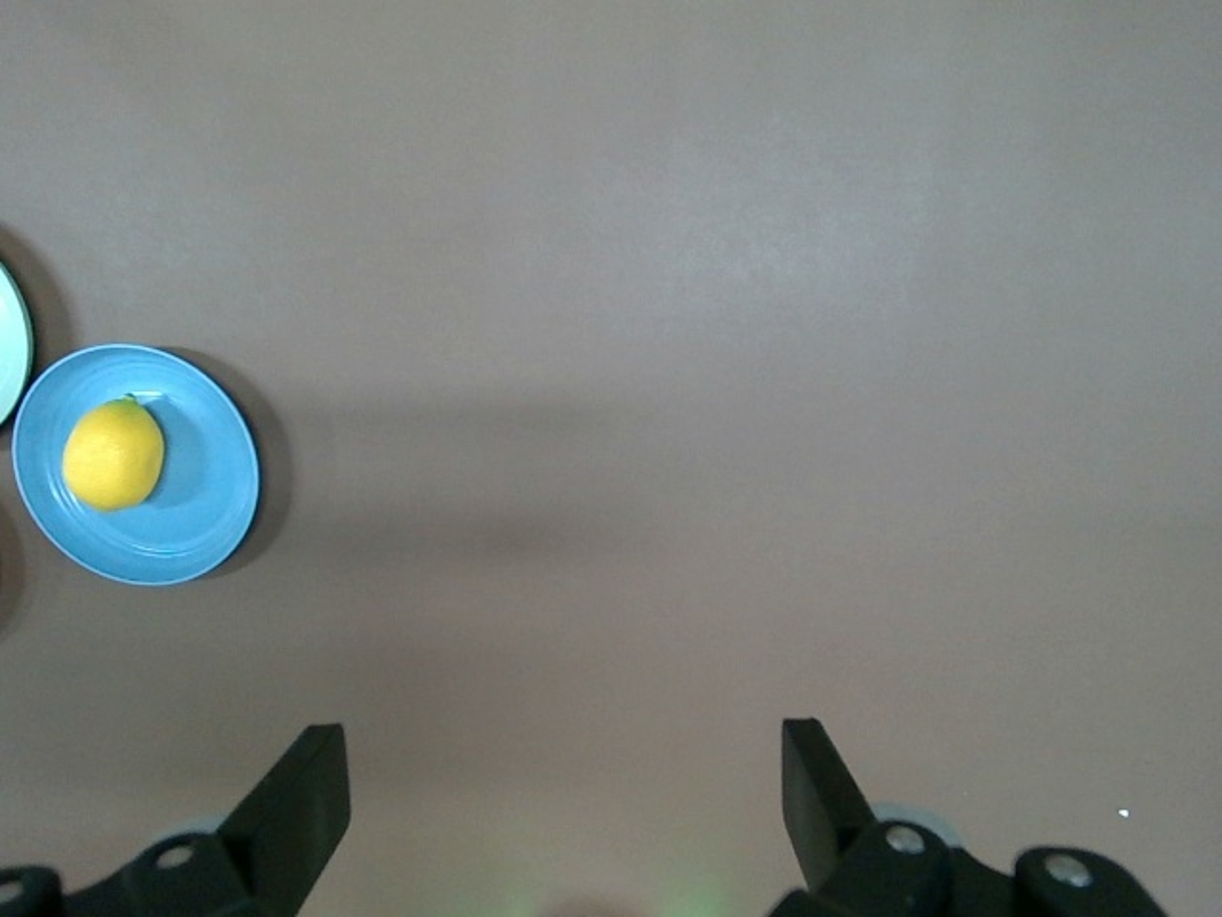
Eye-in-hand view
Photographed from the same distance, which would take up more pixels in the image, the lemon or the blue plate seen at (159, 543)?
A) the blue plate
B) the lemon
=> A) the blue plate
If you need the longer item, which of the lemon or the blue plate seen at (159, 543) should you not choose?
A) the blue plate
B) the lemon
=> B) the lemon
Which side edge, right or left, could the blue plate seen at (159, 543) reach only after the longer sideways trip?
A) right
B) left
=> A) right
